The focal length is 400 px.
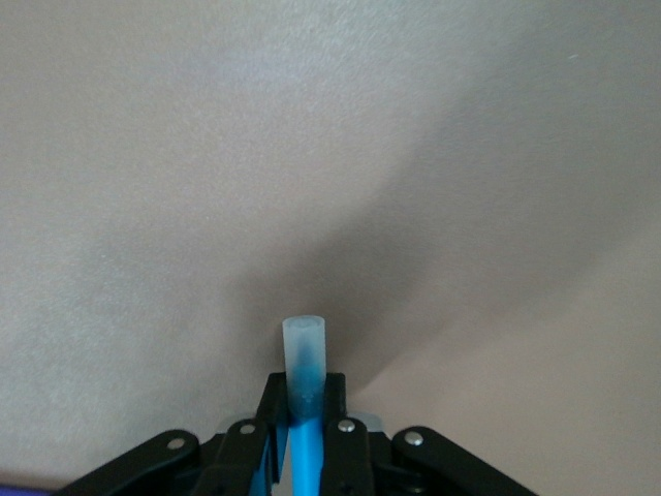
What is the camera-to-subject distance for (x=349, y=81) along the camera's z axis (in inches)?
5.68

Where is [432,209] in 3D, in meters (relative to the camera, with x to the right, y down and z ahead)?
(0.039, -0.016, 0.157)

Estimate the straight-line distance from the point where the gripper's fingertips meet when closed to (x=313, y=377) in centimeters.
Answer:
2.4

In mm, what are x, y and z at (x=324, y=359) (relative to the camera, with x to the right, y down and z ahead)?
(-3, 41, 150)

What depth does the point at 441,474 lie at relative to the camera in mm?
94

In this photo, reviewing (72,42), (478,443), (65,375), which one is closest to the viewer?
(72,42)

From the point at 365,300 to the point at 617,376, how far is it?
0.408 feet

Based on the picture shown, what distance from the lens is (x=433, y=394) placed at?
0.572 feet

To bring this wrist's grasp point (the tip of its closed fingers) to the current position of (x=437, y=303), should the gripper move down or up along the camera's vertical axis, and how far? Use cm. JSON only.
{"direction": "up", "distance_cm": 3.8}

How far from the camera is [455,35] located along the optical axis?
144 mm

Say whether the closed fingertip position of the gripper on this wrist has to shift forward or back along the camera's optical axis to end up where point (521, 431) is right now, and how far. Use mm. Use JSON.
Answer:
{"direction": "forward", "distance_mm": 19}

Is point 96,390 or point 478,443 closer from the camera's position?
point 96,390

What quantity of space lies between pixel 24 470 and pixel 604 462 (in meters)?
0.261

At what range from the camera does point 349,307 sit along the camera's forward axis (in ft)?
0.532

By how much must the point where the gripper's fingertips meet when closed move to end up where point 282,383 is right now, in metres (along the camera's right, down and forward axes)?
(-0.008, -0.009, -0.014)

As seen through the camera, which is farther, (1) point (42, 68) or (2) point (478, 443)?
(2) point (478, 443)

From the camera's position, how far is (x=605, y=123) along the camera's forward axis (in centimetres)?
15.6

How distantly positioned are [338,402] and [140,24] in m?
0.145

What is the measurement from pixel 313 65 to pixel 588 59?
0.342 ft

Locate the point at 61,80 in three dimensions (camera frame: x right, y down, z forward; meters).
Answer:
(-0.093, -0.058, 0.136)

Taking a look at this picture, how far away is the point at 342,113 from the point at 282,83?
24 millimetres

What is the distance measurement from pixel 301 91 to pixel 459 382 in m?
0.137

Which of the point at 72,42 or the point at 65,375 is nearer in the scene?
the point at 72,42

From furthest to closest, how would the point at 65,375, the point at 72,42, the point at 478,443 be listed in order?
the point at 478,443 → the point at 65,375 → the point at 72,42

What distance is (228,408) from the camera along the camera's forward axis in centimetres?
16.7

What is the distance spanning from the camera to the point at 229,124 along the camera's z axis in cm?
14.4

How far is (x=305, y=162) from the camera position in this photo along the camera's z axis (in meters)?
0.149
